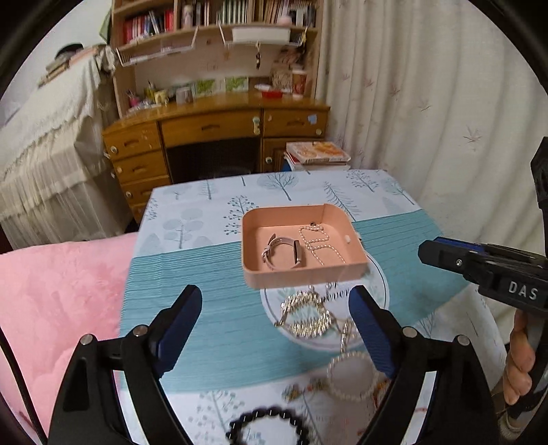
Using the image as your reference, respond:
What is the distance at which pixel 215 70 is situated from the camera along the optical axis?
41.76 inches

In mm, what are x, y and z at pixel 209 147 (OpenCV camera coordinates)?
(-388, -521, 1181)

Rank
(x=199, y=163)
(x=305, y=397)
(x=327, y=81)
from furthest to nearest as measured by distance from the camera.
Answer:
(x=199, y=163) → (x=327, y=81) → (x=305, y=397)

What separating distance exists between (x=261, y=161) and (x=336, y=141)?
16.38 inches

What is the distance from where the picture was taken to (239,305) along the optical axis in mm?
280

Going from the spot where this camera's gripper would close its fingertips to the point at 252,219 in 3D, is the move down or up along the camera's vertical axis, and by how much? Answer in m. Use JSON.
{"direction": "up", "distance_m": 0.056}

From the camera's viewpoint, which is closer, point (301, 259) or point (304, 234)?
point (301, 259)

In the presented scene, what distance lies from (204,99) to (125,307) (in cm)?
118.4

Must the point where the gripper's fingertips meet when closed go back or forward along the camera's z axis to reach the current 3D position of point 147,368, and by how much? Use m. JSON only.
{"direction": "back", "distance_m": 0.078}

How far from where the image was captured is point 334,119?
3.140 feet

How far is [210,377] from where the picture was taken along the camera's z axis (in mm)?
206

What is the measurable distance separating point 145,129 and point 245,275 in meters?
0.96

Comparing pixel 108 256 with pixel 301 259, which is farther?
pixel 108 256

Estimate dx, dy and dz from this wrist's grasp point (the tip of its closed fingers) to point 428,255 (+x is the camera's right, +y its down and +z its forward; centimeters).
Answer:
(12.5, -1.7, 0.4)

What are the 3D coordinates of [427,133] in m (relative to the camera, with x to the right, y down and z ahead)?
(0.473, -0.304, 0.463)

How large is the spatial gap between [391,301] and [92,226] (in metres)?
1.50

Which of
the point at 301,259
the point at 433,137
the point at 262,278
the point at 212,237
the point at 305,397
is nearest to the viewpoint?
the point at 305,397

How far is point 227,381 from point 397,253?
1.174ft

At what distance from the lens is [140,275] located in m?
0.30

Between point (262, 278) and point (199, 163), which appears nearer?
point (262, 278)

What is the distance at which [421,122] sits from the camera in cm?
47.6

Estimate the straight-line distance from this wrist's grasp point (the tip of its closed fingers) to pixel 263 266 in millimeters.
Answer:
197

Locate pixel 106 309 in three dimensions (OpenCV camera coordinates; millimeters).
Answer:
(-395, 184, 357)

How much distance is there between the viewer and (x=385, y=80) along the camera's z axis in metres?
0.54

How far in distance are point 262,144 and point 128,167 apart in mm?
738

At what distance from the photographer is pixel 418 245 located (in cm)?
36.6

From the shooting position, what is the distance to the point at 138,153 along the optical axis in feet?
2.85
